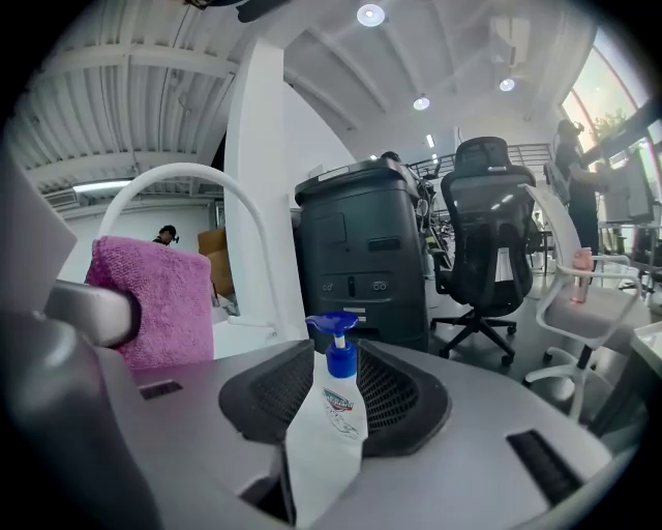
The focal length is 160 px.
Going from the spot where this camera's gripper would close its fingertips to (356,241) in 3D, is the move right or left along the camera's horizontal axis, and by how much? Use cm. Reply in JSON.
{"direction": "right", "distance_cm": 10.3}

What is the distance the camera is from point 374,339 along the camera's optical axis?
60.9 centimetres

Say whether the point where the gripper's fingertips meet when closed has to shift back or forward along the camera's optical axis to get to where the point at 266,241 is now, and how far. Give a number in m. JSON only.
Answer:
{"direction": "forward", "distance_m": 0.081}

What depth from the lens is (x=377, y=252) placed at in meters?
0.580

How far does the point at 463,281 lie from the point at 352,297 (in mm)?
578

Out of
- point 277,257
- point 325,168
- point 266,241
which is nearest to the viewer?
point 266,241

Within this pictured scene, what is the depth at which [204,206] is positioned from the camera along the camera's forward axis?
279.1 centimetres

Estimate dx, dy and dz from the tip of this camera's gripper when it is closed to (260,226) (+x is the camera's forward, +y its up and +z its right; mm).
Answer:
(75, 99, -83)

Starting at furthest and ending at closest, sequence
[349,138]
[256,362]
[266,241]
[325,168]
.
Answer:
[349,138] → [325,168] → [266,241] → [256,362]

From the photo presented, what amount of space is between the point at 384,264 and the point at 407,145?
20.075ft

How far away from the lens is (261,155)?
0.561 metres

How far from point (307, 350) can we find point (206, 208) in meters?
4.110

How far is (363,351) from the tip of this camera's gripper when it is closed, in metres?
0.031

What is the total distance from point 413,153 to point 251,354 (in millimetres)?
6528

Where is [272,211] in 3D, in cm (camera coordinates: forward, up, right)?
(61.4, 21.5, -24.9)

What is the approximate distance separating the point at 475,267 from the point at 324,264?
734 mm

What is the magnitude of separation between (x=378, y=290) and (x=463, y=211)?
538mm

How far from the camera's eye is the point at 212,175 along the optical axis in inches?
5.45

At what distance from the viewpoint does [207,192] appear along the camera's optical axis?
2.565 m

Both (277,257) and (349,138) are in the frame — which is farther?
(349,138)

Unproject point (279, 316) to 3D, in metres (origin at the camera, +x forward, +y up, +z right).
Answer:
(0.193, -0.070, -0.068)

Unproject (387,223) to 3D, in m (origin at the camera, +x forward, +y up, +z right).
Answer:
(0.559, 0.150, 0.208)

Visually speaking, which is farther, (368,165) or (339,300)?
(339,300)

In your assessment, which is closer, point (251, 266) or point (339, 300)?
point (251, 266)

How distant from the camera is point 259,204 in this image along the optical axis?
1.861ft

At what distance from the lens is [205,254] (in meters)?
1.282

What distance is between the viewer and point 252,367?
62mm
